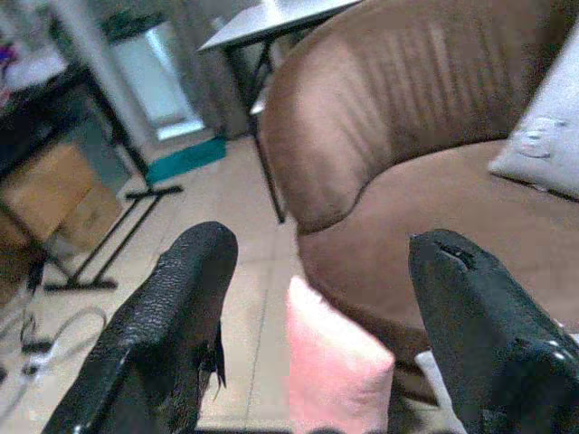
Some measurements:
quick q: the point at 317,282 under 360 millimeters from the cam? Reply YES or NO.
NO
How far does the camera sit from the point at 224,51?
106.6 centimeters
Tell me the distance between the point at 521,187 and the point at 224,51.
84.3 centimeters
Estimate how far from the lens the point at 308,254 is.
80.0 centimeters
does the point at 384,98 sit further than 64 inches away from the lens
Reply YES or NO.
NO
